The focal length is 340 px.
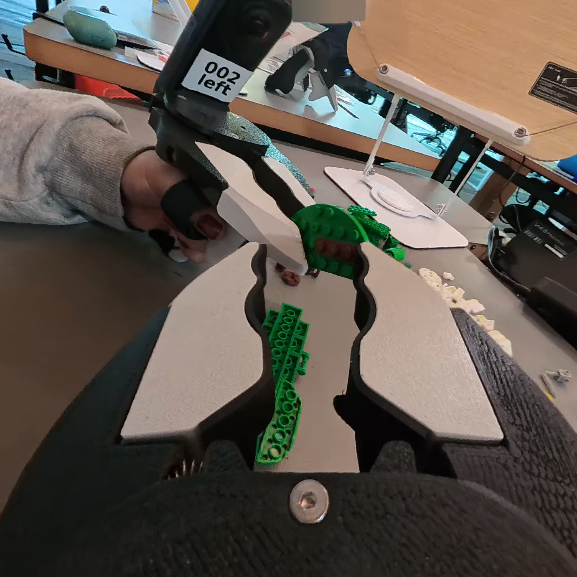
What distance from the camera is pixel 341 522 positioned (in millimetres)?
50

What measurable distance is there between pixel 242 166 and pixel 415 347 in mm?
148

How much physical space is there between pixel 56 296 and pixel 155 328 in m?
0.165

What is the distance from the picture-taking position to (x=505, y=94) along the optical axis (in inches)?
15.14

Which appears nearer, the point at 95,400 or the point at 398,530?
the point at 398,530

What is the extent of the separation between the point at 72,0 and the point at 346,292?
0.825 m

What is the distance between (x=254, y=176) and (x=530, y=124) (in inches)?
15.68

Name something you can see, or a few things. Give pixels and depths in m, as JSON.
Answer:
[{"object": "round green studded plate", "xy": [328, 236], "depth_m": 0.156}]

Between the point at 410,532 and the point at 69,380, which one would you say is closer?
the point at 410,532

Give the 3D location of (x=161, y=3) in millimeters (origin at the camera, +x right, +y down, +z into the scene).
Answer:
(-357, -818, 937)

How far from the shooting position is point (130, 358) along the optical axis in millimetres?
82

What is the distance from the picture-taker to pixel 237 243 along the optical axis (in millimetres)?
189

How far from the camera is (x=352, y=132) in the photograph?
2.031 feet

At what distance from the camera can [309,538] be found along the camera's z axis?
4.8 cm

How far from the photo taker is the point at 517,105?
382 millimetres

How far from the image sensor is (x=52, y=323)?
0.664ft

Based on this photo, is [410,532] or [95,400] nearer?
[410,532]

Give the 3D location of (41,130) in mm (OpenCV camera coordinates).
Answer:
(-153, -100, 218)
